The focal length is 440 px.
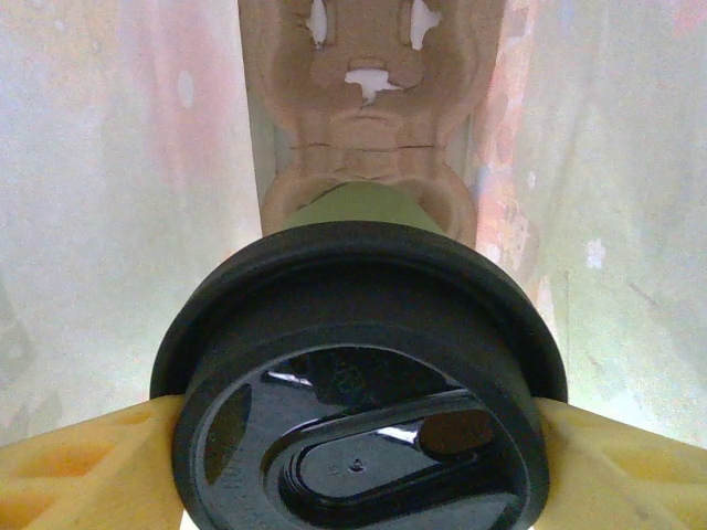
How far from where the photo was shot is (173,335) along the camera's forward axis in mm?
81

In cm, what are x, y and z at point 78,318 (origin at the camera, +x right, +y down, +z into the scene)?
(-6.2, 1.2, 9.8)

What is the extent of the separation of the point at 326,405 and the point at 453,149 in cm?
16.1

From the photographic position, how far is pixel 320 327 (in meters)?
0.07

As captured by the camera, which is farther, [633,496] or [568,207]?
[568,207]

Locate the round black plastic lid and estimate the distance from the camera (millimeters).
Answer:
(356, 364), 72 millimeters

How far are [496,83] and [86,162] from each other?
15.6cm

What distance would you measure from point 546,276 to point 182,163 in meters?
0.12

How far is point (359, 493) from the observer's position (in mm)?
85

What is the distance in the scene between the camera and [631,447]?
0.07 meters

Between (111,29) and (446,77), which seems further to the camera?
(446,77)

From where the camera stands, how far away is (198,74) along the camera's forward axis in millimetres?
144

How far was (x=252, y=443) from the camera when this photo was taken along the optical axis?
76 millimetres

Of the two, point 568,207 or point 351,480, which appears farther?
point 568,207

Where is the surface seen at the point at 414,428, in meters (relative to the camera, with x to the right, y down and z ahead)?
(0.011, 0.030, 0.078)

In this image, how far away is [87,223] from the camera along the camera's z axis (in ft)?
0.32

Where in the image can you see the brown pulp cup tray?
[359,98]

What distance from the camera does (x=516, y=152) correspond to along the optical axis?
0.16 meters
